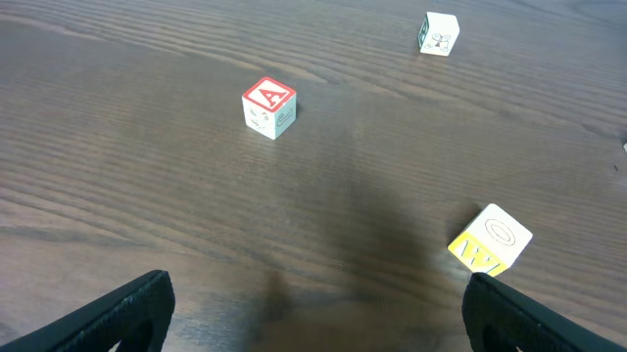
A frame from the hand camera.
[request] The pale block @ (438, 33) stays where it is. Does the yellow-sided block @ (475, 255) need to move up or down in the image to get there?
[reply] up
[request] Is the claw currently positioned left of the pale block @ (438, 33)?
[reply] Yes
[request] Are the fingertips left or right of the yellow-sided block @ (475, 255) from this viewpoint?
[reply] left
